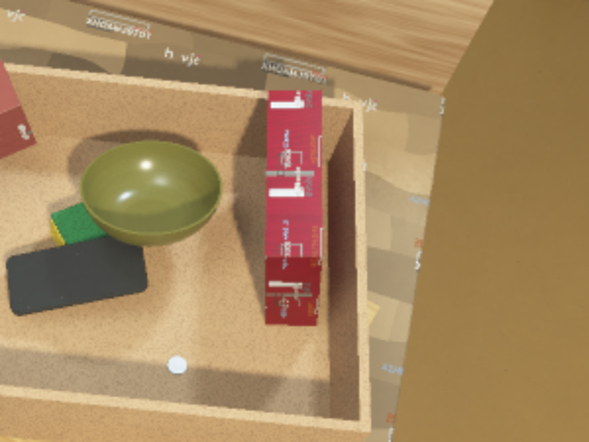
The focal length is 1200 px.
Taking depth into account, what's the distance between the box at pixel column 293, row 207 and point column 242, row 266?
about 0.17m
Taking depth into account, what's the distance between the bowl at pixel column 152, row 193 and point column 156, row 411?
about 0.30m
Taking depth into account, what's the distance between the phone at pixel column 75, row 276 and point column 391, row 352?
about 0.37m
Taking depth into account, what's the distance between point column 297, row 435 and point column 576, row 374?
about 1.36m
Taking depth into account, what's the distance between point column 8, row 222 and point column 46, row 397?
about 0.29m
Need depth of the phone at pixel column 75, row 276 from the camera.
about 1.30m
